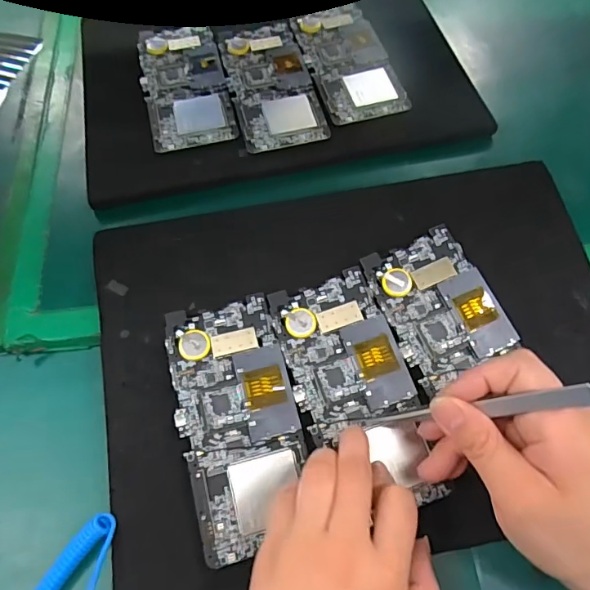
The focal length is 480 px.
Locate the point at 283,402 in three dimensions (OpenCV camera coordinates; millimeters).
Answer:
(-7, 69, 305)

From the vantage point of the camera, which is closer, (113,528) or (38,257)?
(113,528)

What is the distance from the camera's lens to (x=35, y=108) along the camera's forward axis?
430mm

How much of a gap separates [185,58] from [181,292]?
0.774 feet

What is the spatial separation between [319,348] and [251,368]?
0.154ft

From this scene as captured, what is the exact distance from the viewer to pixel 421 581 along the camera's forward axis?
0.253 m

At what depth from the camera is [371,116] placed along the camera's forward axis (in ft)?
1.343

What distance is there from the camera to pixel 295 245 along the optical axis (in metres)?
0.349

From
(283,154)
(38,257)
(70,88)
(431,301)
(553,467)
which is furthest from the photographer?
(70,88)

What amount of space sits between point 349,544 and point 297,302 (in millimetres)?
154

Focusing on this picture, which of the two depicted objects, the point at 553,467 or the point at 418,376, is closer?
the point at 553,467

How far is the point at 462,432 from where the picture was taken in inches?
9.30

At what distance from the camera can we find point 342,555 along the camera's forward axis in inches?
8.83

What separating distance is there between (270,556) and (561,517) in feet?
0.449

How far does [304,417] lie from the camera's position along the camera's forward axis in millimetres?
305

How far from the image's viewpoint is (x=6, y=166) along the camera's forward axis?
0.399 meters

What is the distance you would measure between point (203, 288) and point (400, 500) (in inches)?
7.34

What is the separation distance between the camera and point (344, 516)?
0.775 ft

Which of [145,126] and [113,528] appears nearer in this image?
[113,528]

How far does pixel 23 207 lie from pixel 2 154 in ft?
0.201

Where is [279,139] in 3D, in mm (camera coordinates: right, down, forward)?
(-13, -129, 396)

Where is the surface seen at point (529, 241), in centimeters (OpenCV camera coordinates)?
(16.7, -3.8, 33.9)

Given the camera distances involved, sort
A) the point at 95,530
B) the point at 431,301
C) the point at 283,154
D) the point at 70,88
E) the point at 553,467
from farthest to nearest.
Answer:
1. the point at 70,88
2. the point at 283,154
3. the point at 431,301
4. the point at 95,530
5. the point at 553,467
